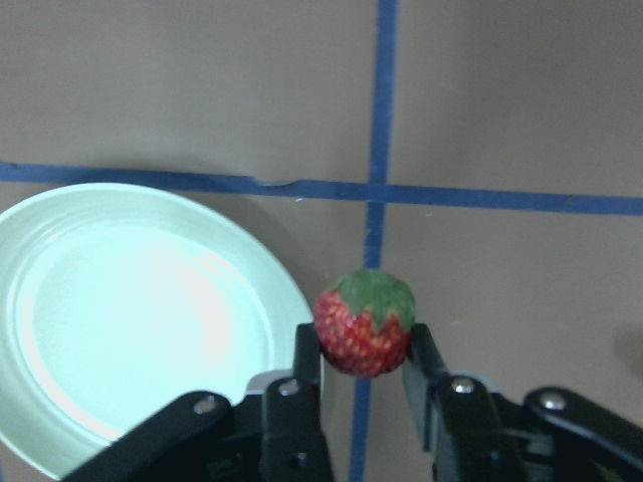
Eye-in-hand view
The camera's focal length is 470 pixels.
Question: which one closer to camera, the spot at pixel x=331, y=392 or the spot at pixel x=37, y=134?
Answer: the spot at pixel x=37, y=134

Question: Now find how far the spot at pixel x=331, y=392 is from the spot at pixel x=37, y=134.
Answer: ~21.1 cm

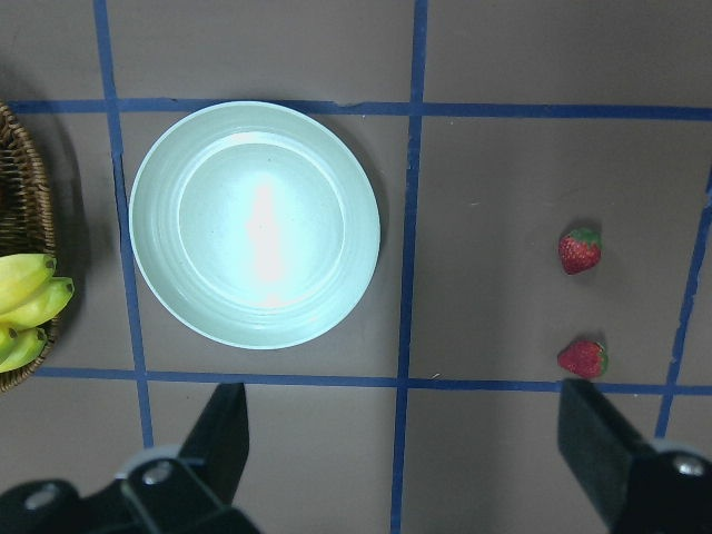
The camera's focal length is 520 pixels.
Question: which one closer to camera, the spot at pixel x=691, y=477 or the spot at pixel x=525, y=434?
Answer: the spot at pixel x=691, y=477

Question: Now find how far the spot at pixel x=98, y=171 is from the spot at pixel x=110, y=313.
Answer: ~12.4 cm

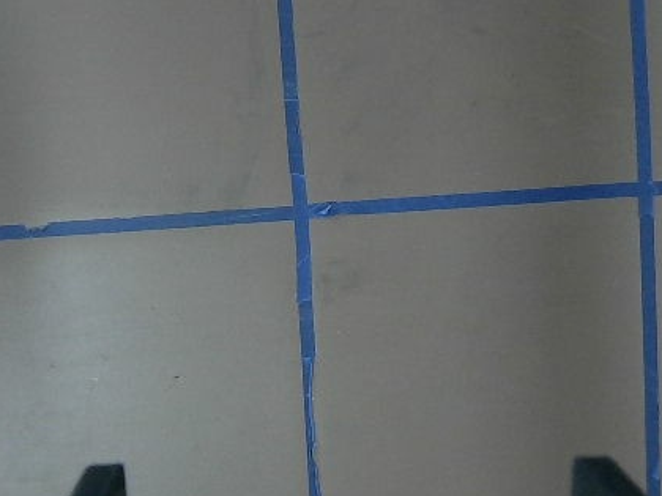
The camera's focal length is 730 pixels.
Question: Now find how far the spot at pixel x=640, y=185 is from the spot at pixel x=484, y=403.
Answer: ~18.5 cm

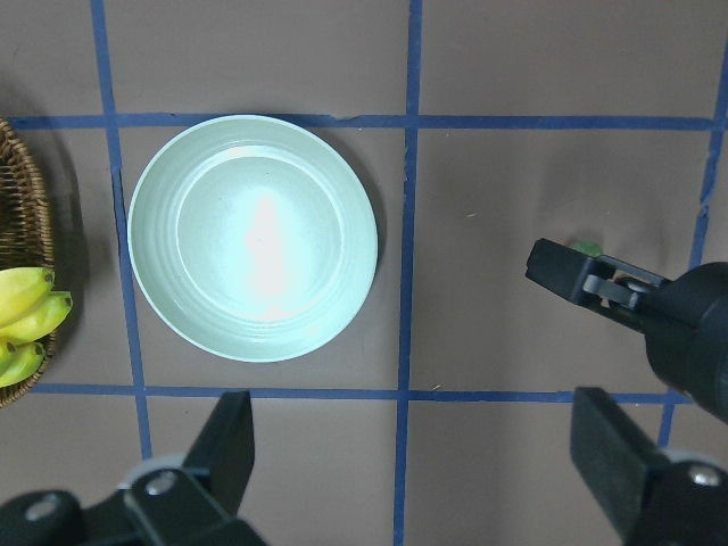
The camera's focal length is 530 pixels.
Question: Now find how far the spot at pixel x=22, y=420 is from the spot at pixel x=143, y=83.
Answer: ~33.2 cm

